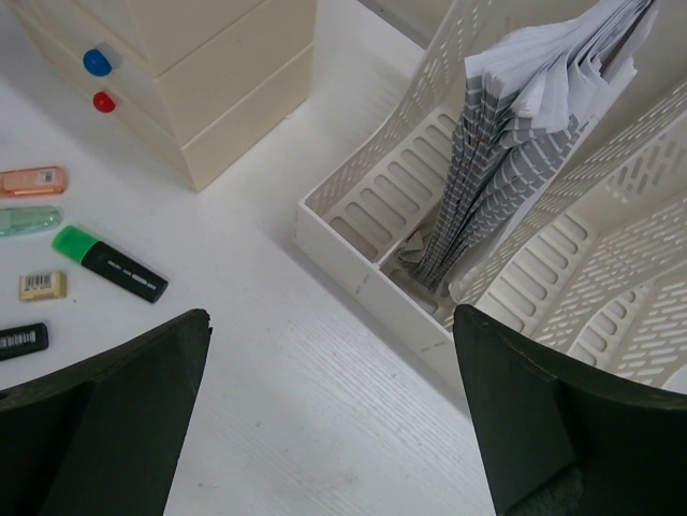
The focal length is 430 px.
how far away is the spot at pixel [425, 235] from the camera in this shot
A rough figure will do.
42 centimetres.

Quick one: depth of the spot at pixel [10, 268]? A rough figure will do.
38 centimetres.

I'd like to know the distance between the spot at pixel [116, 49] and the spot at pixel [639, 82]. A rough figure will do.
39 centimetres.

What's the z-distance of the spot at pixel [116, 49] from the camera? A rough figure will do.
28 centimetres.

What's the range from the camera to the spot at pixel [584, 288]? A rough figure will do.
41 centimetres.

Has the spot at pixel [639, 82] got more than 20 centimetres of space between it and the camera? Reply YES or NO.
YES.

What's the distance to the spot at pixel [633, 398] from the camera position? A rough figure will do.
7 centimetres.

